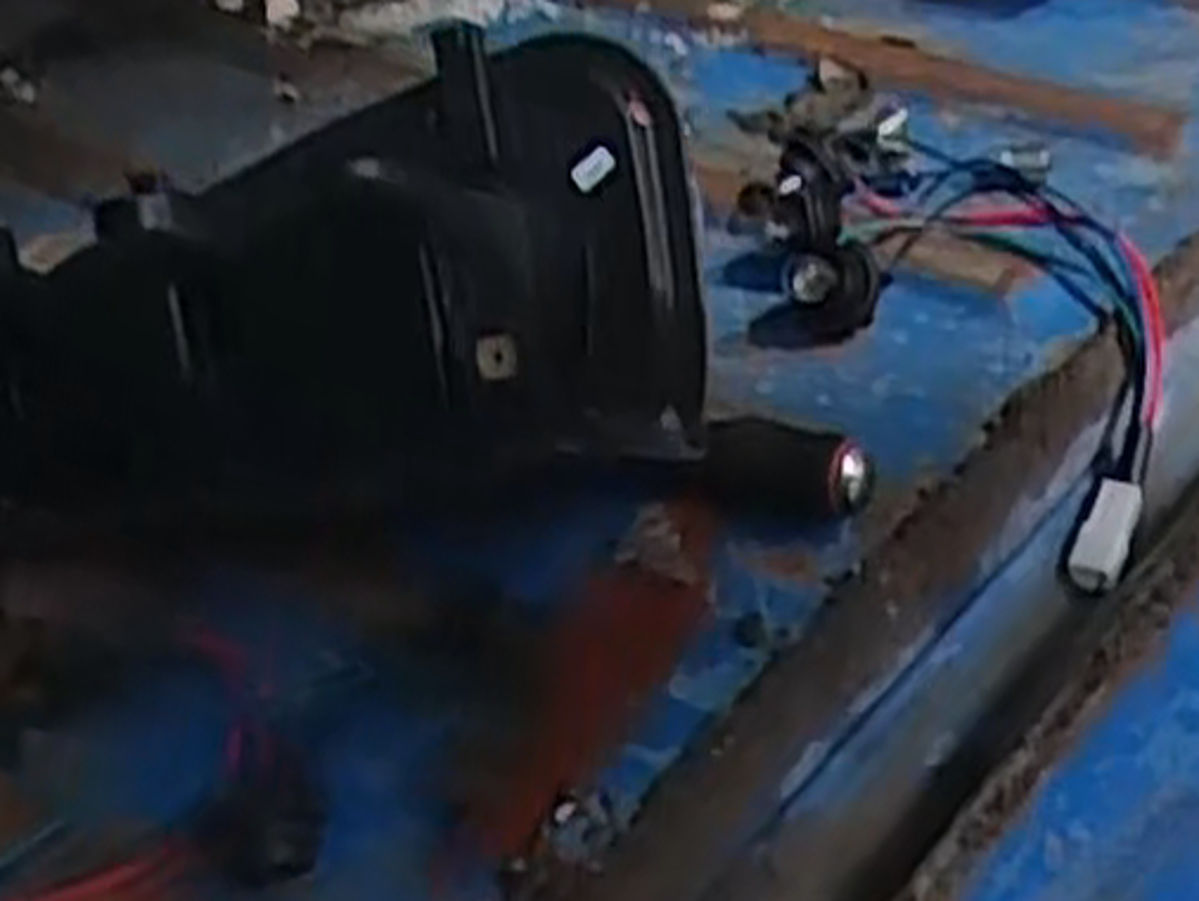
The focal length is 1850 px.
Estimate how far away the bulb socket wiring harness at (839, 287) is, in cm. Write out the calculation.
Edges: (765, 111), (1149, 468)
True size ≈ 20.5 cm
Apparent size = √((1149 - 765)² + (468 - 111)²) = 524 px
Depth = focal length · true size / apparent size = 1850 · 20.5 / 524 = 72.4 cm
